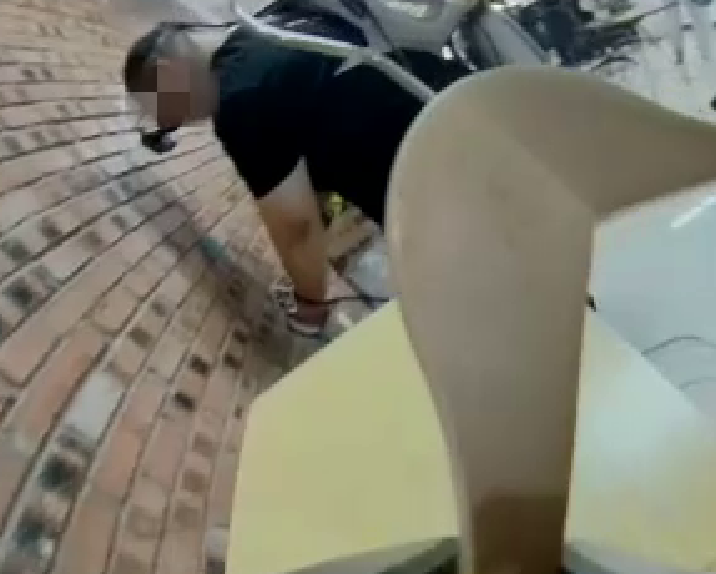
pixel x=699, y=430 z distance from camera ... 19.8 cm
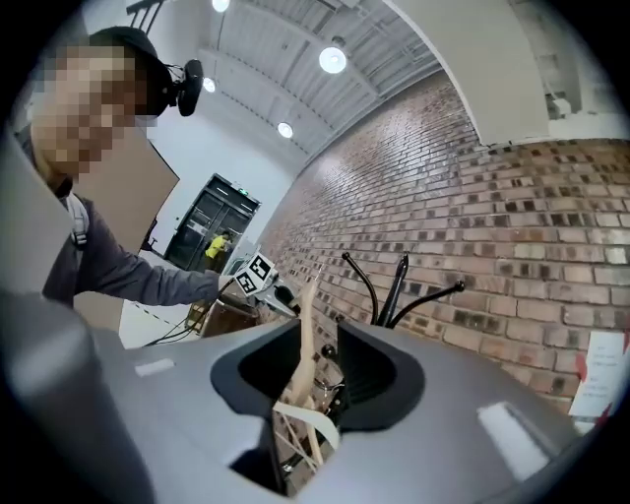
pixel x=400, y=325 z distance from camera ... 48.1 cm
